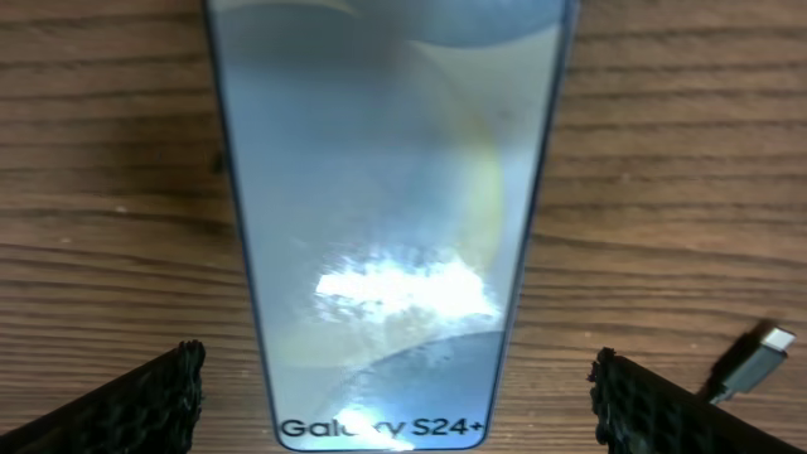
Judging by the camera view, is the phone at (x=392, y=216) within 0.02 m of the gripper's fingertips, straight-line? (Y/N)
=> N
So if the phone at (x=392, y=216) were to go to where the charger at (x=757, y=360) is, what's that move in the camera's left/right, up/down and forward/back? Report lengths in meters.
=> 0.124 m right / 0.048 m down / 0.035 m forward
